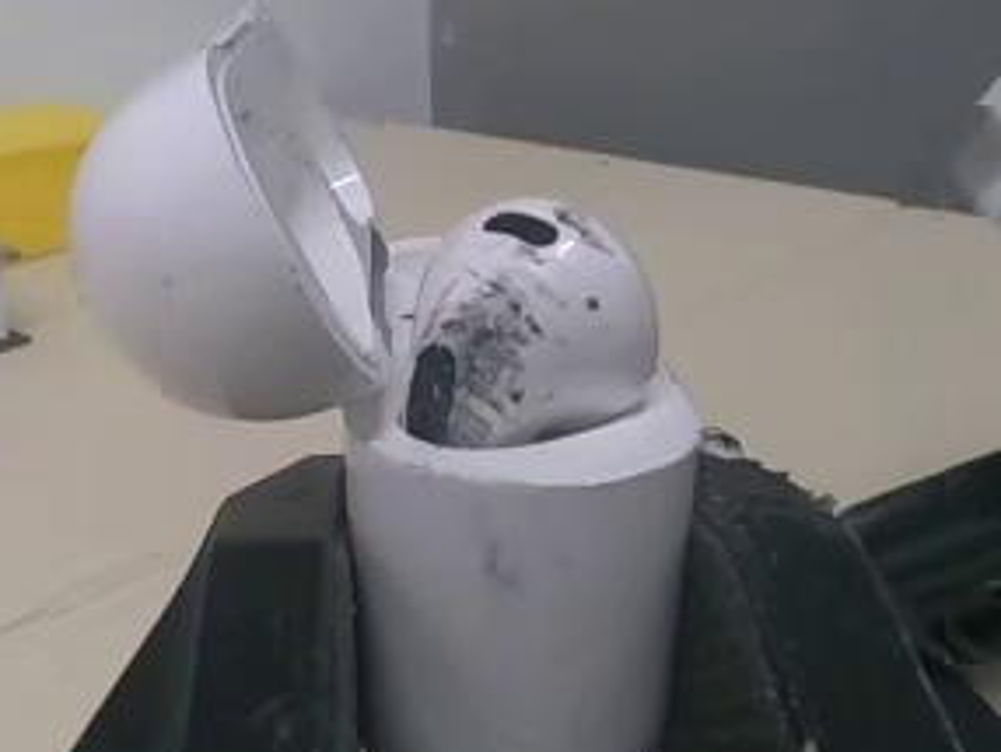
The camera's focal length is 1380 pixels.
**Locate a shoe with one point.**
Can't see any shoe

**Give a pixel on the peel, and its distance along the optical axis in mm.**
No peel visible

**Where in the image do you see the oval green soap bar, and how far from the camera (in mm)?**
Oval green soap bar not visible

**At which pixel can you see a white earbud case, and how far away, in mm?**
[509, 613], 74 millimetres

